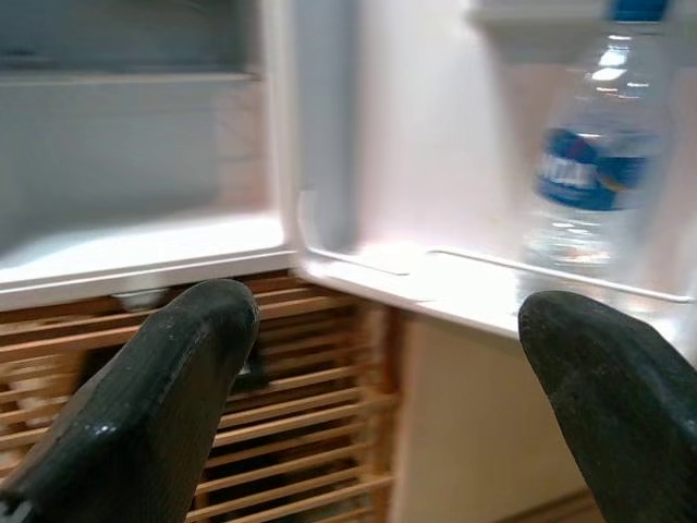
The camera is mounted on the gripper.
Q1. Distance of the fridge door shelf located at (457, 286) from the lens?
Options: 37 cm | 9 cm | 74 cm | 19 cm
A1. 37 cm

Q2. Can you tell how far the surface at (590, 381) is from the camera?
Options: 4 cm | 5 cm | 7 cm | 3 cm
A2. 7 cm

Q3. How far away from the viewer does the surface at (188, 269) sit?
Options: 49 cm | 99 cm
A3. 49 cm

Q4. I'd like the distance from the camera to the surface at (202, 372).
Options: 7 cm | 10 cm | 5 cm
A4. 7 cm

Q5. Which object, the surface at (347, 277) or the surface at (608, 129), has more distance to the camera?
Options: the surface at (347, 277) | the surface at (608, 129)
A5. the surface at (347, 277)

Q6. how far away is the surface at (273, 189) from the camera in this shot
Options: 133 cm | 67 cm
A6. 67 cm

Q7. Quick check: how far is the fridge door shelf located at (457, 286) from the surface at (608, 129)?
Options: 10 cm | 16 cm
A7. 16 cm

